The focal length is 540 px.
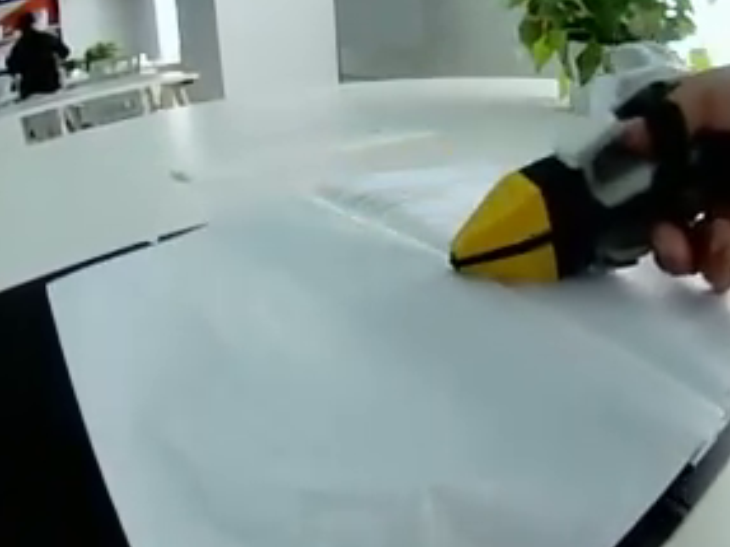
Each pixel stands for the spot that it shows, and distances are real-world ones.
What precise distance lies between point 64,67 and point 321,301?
4871 mm

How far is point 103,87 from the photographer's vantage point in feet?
7.848

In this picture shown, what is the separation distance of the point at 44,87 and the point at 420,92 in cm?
394.8

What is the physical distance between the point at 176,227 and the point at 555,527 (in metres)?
0.304

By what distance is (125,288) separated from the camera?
265 mm

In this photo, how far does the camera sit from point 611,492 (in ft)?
0.448

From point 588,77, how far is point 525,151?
0.370 meters

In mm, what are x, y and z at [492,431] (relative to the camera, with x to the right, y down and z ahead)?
(41, 49, 162)

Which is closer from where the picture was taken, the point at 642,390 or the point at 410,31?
the point at 642,390

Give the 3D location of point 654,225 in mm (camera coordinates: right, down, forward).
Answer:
(131, -26, 216)

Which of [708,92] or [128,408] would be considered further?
[708,92]

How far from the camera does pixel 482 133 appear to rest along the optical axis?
2.063 feet

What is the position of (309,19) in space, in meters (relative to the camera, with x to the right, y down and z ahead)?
(-0.273, -1.463, 2.809)

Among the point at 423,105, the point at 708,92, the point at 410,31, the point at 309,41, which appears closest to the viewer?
the point at 708,92

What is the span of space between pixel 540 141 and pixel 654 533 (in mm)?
547

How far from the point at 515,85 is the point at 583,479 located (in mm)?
1239

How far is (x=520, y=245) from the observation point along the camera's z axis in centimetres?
22.7

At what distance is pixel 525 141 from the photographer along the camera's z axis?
1.977ft

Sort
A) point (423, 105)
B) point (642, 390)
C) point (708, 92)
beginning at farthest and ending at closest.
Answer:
point (423, 105) → point (708, 92) → point (642, 390)

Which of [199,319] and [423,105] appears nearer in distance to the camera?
[199,319]

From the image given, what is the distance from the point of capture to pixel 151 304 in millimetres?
247

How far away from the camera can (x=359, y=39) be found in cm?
348.9

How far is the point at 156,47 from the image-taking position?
5.652 meters
